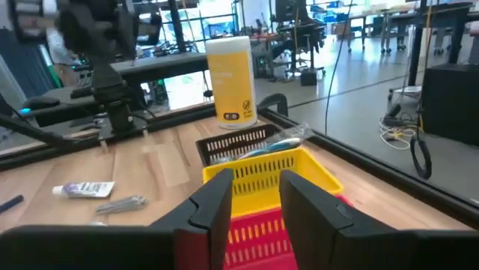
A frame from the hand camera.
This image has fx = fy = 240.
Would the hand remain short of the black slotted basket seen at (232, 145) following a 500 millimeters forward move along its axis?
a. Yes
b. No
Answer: b. No
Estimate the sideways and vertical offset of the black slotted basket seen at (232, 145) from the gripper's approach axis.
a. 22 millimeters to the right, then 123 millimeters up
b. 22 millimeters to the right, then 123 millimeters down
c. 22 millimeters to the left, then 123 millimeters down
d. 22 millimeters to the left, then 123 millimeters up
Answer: c. 22 millimeters to the left, then 123 millimeters down
